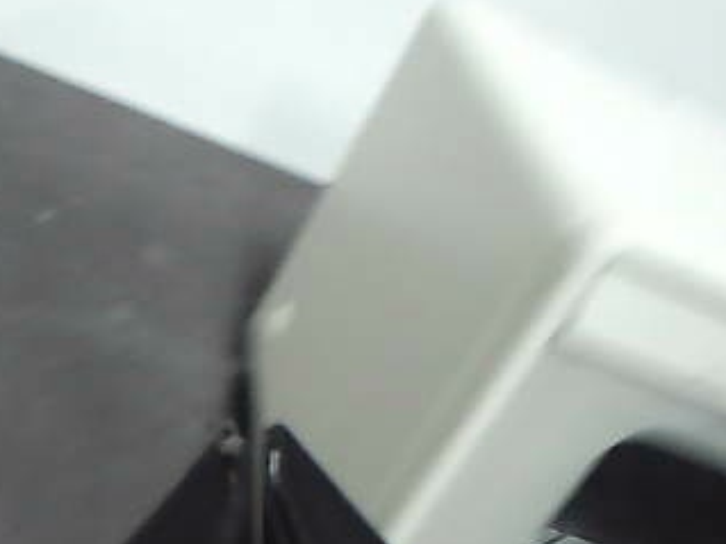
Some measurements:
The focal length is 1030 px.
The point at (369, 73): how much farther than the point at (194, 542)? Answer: Roughly 635 mm
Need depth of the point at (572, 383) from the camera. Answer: Roughly 272 mm
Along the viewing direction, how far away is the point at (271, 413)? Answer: Roughly 428 mm
